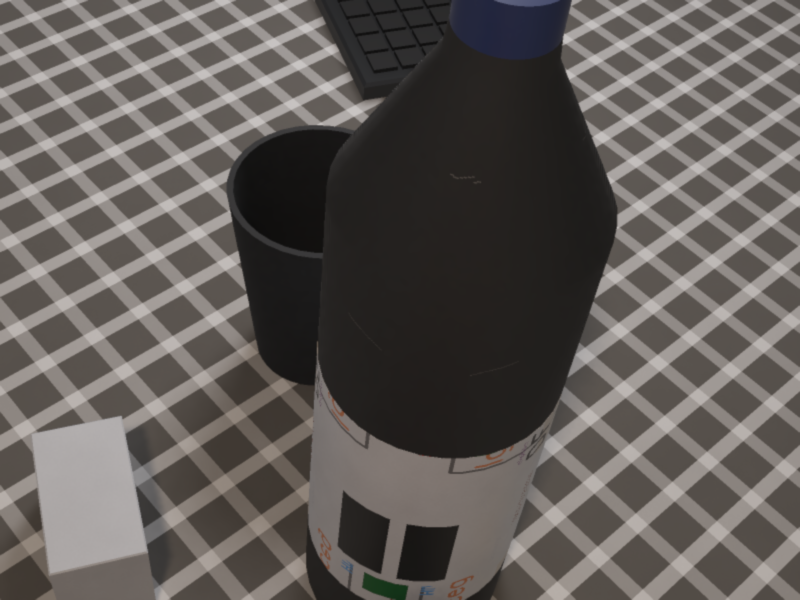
Distance of the bottle at (451, 308) from the lens? (Unit: cm) No need to be exact. 31 cm.
What depth does the camera see the block at (91, 513) at? (Unit: cm) No need to be exact. 47 cm.
Checking: how far is the surface at (152, 427) from my camera right now? (Unit: cm) No need to be exact. 55 cm.
What's the distance between the bottle at (451, 308) and the block at (91, 513)? (Unit: cm) No need to be exact. 22 cm.
